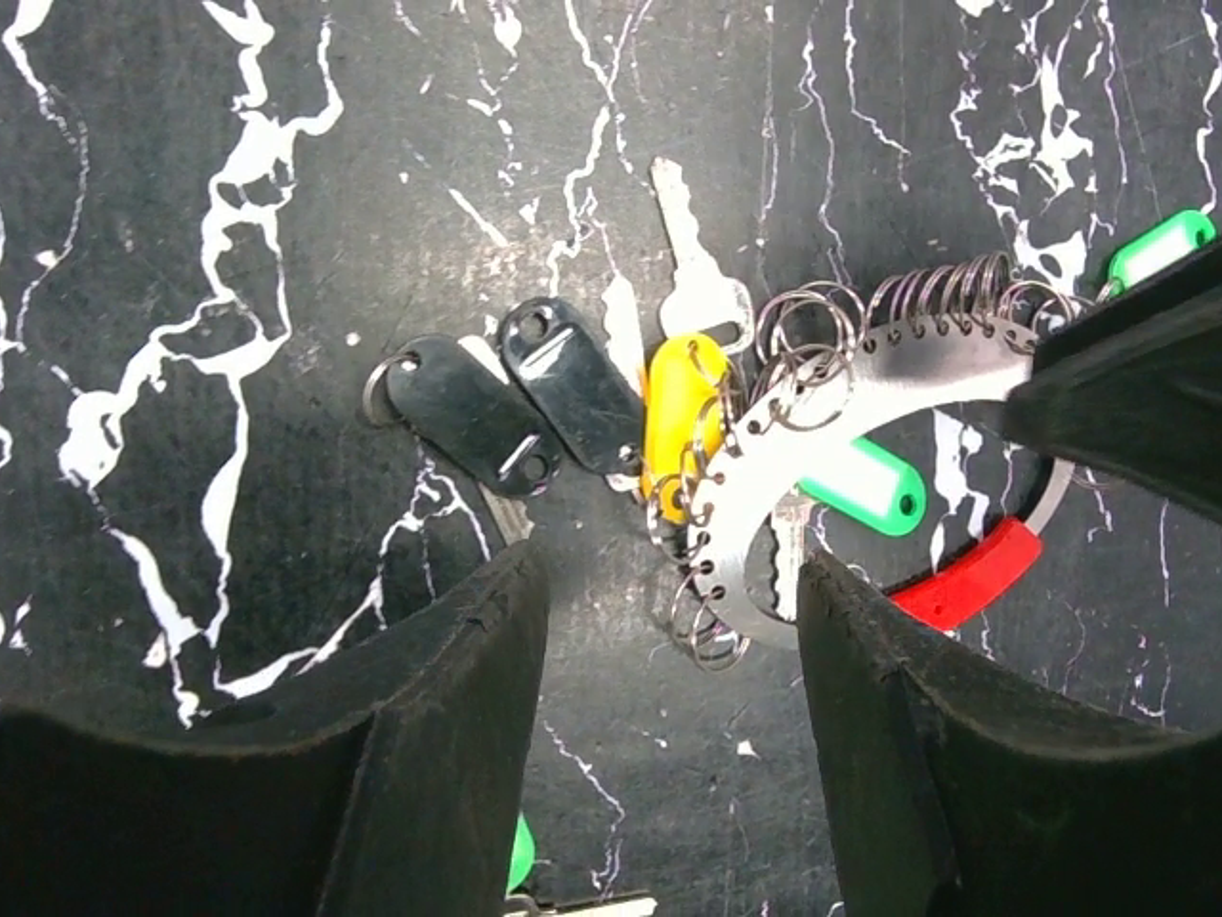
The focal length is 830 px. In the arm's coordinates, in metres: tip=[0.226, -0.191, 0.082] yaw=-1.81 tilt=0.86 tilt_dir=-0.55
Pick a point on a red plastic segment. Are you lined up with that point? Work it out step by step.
Red plastic segment: pixel (969, 583)
Where the gripper would land if lowered vertically: (584, 516)
Offset right in the image ≈ 0.115 m
Offset up in the image ≈ -0.024 m
Image right, in the arm's axes = (cos(yaw), sin(yaw)) = (cos(-1.81), sin(-1.81)) = (-0.237, -0.972)
Image up, in the arm's axes = (-sin(yaw), cos(yaw)) = (0.972, -0.237)
Move = offset right · image right + offset up · image up = 0.115 · (-0.237, -0.972) + (-0.024) · (0.972, -0.237) = (-0.051, -0.106) m
New position = tip + move = (0.226, -0.191) + (-0.051, -0.106) = (0.175, -0.297) m
Distance to move = √((-0.051)² + (-0.106)²) = 0.118 m
Lined up (within 0.02 m)? 0.118 ≥ 0.02, so no
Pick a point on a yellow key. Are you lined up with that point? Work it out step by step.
Yellow key: pixel (688, 362)
Where the gripper would land if lowered vertically: (584, 516)
Offset right in the image ≈ 0.024 m
Offset up in the image ≈ 0.039 m
Image right, in the arm's axes = (cos(yaw), sin(yaw)) = (cos(-1.81), sin(-1.81)) = (-0.237, -0.972)
Image up, in the arm's axes = (-sin(yaw), cos(yaw)) = (0.972, -0.237)
Move = offset right · image right + offset up · image up = 0.024 · (-0.237, -0.972) + 0.039 · (0.972, -0.237) = (0.032, -0.033) m
New position = tip + move = (0.226, -0.191) + (0.032, -0.033) = (0.258, -0.224) m
Distance to move = √(0.032² + (-0.033)²) = 0.046 m
Lined up (within 0.02 m)? 0.046 ≥ 0.02, so no
